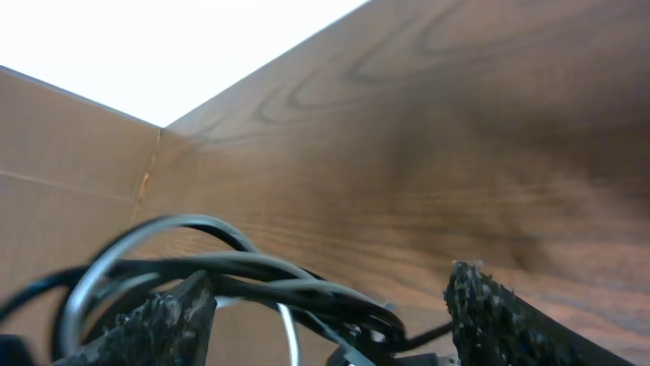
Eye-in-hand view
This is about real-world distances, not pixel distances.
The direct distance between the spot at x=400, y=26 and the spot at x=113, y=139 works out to 30.9 inches.
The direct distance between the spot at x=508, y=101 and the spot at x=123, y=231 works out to 35.8 inches.
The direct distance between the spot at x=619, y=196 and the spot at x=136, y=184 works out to 37.6 inches.
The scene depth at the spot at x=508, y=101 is 9.8 inches.
